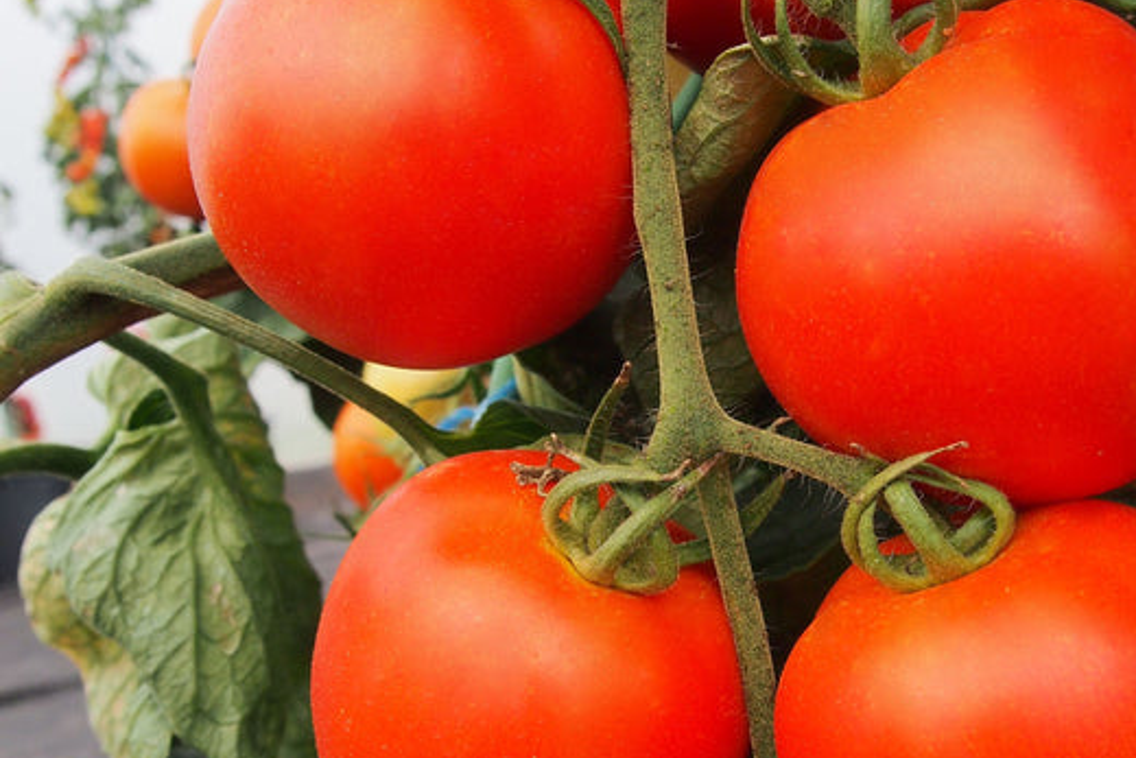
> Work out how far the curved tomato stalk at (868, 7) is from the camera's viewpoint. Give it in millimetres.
It's about 310 millimetres away.
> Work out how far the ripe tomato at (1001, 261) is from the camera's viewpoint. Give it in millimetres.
It's about 303 millimetres away.
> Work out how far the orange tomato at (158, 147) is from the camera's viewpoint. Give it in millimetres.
It's about 837 millimetres away.
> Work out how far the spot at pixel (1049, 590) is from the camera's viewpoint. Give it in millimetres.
It's about 308 millimetres away.
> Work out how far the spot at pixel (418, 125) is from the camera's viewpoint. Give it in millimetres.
It's about 324 millimetres away.
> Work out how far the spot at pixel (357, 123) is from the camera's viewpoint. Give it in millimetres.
It's about 324 millimetres away.
